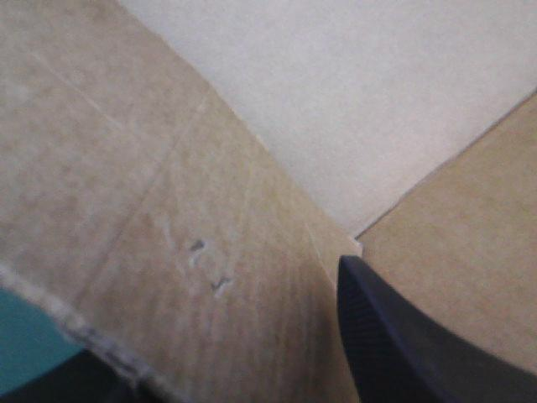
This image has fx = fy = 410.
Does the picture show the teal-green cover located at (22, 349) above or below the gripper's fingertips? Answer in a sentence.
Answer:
In the picture, the teal-green cover located at (22, 349) is below the gripper's fingertips.
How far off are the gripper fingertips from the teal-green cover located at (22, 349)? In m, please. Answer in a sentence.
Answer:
Right now, the teal-green cover located at (22, 349) is 0.142 metres from the gripper tips.
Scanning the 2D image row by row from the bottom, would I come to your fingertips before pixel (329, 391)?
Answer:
No.
